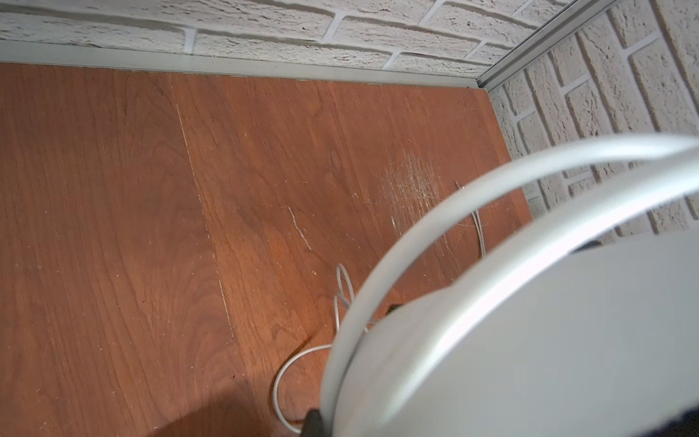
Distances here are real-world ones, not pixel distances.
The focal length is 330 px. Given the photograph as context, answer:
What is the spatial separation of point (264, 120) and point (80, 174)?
19.0cm

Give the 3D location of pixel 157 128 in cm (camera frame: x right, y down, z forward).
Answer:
(-19.4, -8.4, 32.4)

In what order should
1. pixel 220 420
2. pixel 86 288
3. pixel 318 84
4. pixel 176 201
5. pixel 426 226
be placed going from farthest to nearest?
pixel 318 84 → pixel 176 201 → pixel 220 420 → pixel 86 288 → pixel 426 226

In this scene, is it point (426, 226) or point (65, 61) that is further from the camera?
point (65, 61)

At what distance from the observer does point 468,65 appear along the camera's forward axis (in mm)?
663

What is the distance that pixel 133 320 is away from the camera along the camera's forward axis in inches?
10.58

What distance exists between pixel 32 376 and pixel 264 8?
0.384 metres

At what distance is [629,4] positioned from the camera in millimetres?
544

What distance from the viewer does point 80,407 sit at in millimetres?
236

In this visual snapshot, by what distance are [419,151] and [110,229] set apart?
1.383 feet

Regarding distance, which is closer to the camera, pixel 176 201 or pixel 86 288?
pixel 86 288

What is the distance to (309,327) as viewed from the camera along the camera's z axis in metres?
0.351

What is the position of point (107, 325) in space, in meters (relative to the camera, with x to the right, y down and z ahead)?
(-0.201, 0.083, 0.258)

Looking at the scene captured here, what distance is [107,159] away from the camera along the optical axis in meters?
0.292

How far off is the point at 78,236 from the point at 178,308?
3.88 inches

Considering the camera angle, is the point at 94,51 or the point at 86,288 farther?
the point at 94,51

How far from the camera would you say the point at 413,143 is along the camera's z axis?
52.7cm

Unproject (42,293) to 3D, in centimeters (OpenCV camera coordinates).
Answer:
(-24.1, 5.5, 24.2)

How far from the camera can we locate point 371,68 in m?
0.550

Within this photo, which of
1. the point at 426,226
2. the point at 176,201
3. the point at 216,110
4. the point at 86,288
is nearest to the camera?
the point at 426,226

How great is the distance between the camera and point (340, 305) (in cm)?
38.0

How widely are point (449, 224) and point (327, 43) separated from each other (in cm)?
44.2

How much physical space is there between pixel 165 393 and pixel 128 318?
0.224ft
